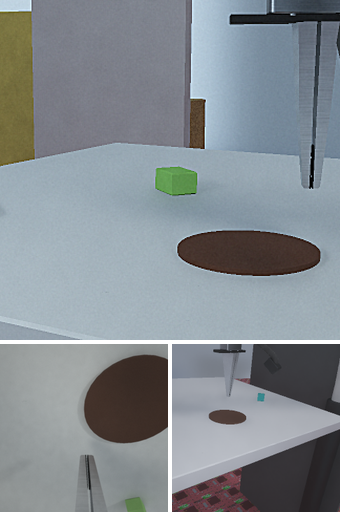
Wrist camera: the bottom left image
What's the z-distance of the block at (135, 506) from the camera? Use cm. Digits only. 27.0
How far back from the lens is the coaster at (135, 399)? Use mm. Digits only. 143
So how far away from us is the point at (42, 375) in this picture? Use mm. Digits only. 130
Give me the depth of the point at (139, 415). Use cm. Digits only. 15.6
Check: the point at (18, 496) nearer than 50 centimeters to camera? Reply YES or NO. YES
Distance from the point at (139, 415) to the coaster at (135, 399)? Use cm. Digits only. 2.1
